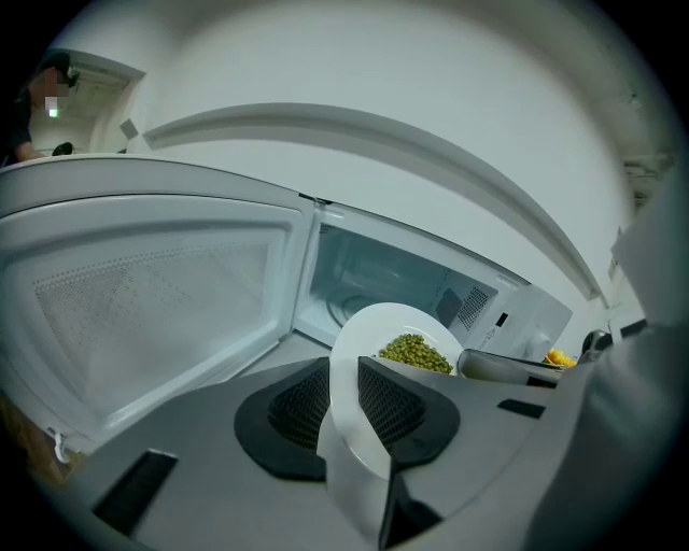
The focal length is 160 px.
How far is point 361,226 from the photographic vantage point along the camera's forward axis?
0.217 meters

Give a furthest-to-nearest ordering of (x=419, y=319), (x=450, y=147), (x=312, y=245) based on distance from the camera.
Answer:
(x=450, y=147), (x=312, y=245), (x=419, y=319)

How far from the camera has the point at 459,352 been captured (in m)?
0.146

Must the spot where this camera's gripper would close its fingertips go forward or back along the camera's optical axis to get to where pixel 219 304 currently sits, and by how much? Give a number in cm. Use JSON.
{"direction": "forward", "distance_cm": 3.5}

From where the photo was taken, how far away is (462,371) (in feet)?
0.452

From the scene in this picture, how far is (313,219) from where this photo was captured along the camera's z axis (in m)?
0.231

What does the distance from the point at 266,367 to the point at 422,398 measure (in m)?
0.252

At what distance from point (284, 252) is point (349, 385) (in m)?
0.171

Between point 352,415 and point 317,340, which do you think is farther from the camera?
point 317,340

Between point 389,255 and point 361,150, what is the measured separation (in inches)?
25.70

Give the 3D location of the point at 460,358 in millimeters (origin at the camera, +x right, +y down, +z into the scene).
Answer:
(124, 86, 142)

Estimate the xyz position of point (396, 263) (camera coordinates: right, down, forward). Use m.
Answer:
(0.157, -0.047, 0.478)

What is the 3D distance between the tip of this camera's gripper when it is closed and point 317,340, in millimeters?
231

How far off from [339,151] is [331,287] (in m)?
0.764

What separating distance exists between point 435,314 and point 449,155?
0.816m

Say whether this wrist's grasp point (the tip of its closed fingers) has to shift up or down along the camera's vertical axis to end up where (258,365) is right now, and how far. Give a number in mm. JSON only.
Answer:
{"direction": "down", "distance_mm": 87}

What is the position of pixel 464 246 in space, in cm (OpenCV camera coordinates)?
(15.4, -4.1, 17.9)

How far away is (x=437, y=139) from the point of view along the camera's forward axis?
54.7 cm

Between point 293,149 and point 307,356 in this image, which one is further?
point 293,149

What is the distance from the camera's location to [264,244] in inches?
6.74

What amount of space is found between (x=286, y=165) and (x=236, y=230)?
92.3 cm

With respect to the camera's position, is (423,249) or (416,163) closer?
(423,249)

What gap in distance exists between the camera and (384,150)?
703 mm

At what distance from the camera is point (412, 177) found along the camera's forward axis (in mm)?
733

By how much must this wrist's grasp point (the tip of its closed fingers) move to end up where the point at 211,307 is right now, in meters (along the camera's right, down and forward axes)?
(-0.144, -0.024, 0.027)

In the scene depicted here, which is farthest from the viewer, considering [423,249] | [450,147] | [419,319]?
[450,147]

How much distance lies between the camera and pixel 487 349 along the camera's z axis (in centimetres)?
20.1
